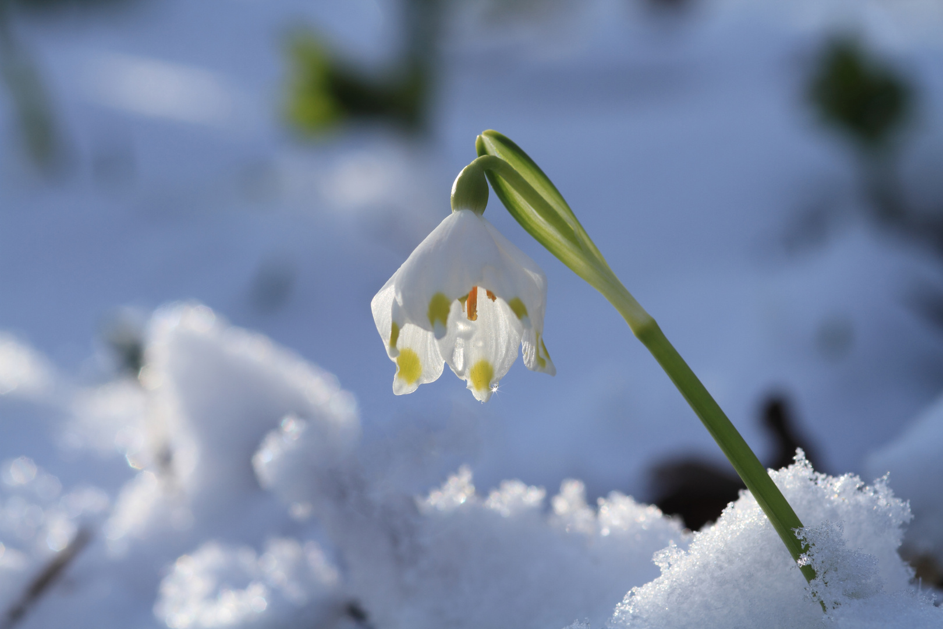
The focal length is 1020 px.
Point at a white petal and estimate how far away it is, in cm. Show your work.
Location: (482, 344)
Opposite edges: (475, 398), (485, 290)
Size in the image = sqrt((485 - 475)^2 + (398 - 290)^2) = 108 px
Actual size: about 1.3 cm
Distance from the camera = focal length * actual size / size in the image = 1020 * 1.3 / 108 = 12.3 cm
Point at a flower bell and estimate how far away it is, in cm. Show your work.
Location: (463, 301)
Opposite edges: (451, 370), (482, 172)
Size in the image = sqrt((482 - 451)^2 + (370 - 172)^2) = 200 px
Actual size: about 2.3 cm
Distance from the camera = focal length * actual size / size in the image = 1020 * 2.3 / 200 = 11.7 cm
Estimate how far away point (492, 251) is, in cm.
11.6
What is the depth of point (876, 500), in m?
0.116
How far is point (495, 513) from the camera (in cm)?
13.2
